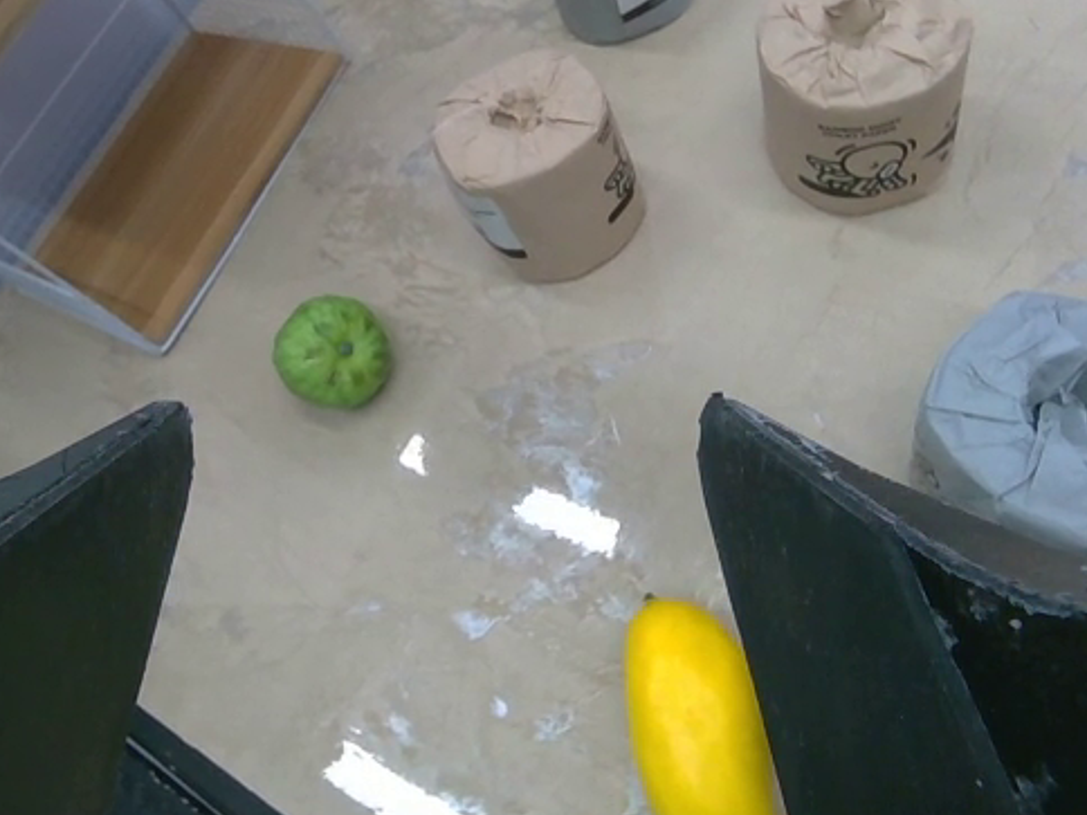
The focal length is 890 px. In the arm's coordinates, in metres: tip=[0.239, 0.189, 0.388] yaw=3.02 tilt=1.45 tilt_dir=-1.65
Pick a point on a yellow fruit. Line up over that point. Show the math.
Yellow fruit: at (697, 735)
Going straight down, the gripper lands at: (691, 698)
Offset right in the image ≈ 0.000 m
Offset up in the image ≈ -0.015 m
Image right, in the arm's axes = (cos(yaw), sin(yaw)) = (cos(3.02), sin(3.02)) = (-0.993, 0.121)
Image up, in the arm's axes = (-sin(yaw), cos(yaw)) = (-0.121, -0.993)
Move = offset right × image right + offset up × image up = 0.000 × (-0.993, 0.121) + (-0.015) × (-0.121, -0.993) = (0.002, 0.015) m
New position = tip + move = (0.239, 0.189) + (0.002, 0.015) = (0.241, 0.204) m
Length of the move = √(0.002² + 0.015²) = 0.015 m
Already lined up (within 0.02 m)? 0.015 < 0.02, so yes
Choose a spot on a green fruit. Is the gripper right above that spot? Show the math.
Green fruit: at (333, 351)
Going straight down, the gripper lands at: (691, 698)
Offset right in the image ≈ -0.189 m
Offset up in the image ≈ 0.209 m
Image right, in the arm's axes = (cos(yaw), sin(yaw)) = (cos(3.02), sin(3.02)) = (-0.993, 0.121)
Image up, in the arm's axes = (-sin(yaw), cos(yaw)) = (-0.121, -0.993)
Move = offset right × image right + offset up × image up = -0.189 × (-0.993, 0.121) + 0.209 × (-0.121, -0.993) = (0.162, -0.230) m
New position = tip + move = (0.239, 0.189) + (0.162, -0.230) = (0.401, -0.041) m
Length of the move = √(0.162² + (-0.230)²) = 0.281 m
Lined up (within 0.02 m)? 0.281 ≥ 0.02, so no
